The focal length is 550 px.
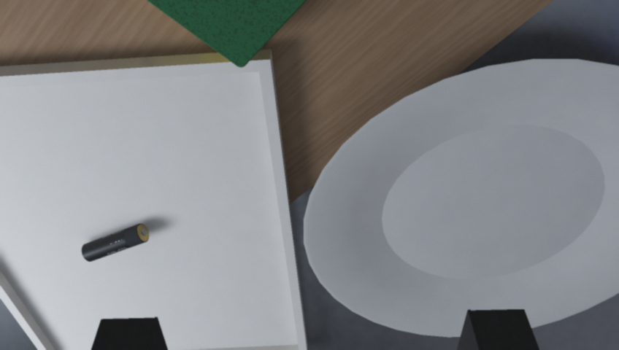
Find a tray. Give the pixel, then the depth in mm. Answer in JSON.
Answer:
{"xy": [161, 175], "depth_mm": 371}

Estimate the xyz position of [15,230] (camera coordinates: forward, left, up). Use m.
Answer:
(0.405, 0.215, -0.040)

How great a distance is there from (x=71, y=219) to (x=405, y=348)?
323mm

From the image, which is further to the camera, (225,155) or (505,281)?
(505,281)

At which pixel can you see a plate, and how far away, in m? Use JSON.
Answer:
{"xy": [476, 200], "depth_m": 0.389}

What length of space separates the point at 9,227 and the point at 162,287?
0.401 feet

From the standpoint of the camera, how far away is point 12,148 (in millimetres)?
354

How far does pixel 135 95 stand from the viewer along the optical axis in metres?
0.33

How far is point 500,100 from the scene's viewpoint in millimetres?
323

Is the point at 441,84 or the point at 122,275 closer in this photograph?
the point at 441,84

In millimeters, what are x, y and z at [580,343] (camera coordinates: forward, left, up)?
(526, -258, -160)

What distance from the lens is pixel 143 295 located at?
0.46 metres

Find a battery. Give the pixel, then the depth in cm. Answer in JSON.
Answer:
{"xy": [115, 242], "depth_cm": 39.6}

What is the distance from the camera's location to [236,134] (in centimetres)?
34.9

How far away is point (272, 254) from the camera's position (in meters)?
0.43

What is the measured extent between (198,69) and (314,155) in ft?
0.32

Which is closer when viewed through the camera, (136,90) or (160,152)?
(136,90)

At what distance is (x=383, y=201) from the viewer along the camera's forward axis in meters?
0.39

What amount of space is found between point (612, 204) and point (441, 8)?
20.3cm

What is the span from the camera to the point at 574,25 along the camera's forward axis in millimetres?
307
